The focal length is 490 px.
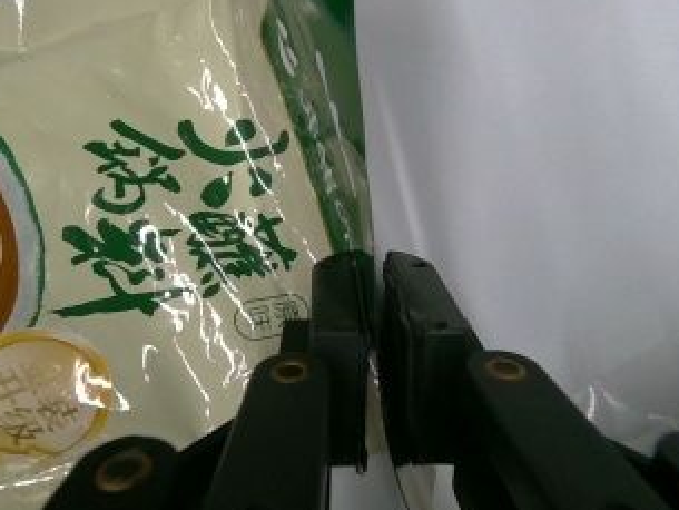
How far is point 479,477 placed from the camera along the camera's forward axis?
0.07 m

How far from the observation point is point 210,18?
0.12 meters

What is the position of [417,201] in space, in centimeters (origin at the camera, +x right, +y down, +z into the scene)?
(1.8, -1.2, 11.3)

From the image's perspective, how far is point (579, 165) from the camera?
11.2 centimetres

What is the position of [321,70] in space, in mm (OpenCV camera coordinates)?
(-3, -36, 93)

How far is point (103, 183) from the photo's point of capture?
0.11 meters

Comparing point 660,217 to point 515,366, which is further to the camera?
point 660,217

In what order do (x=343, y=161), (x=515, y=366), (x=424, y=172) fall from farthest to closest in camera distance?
(x=424, y=172) > (x=343, y=161) > (x=515, y=366)

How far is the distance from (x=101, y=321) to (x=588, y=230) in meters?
0.11

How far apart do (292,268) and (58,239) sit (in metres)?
0.05

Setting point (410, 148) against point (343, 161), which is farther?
point (410, 148)

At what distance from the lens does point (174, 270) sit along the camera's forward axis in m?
0.11

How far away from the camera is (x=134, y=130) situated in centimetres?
11.6

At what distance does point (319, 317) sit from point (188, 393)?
0.05 meters

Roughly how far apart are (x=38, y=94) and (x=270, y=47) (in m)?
0.06

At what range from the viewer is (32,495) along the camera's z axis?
0.341 ft

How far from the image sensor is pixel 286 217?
0.348 feet

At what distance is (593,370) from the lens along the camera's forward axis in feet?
0.34

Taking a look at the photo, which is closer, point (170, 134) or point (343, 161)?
point (343, 161)

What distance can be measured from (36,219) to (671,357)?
14.2 centimetres

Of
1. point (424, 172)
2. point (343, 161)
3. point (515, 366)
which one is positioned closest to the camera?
point (515, 366)

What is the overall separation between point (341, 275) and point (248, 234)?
0.03m

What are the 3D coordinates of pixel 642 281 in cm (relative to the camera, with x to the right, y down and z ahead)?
(6.6, 0.6, 10.7)
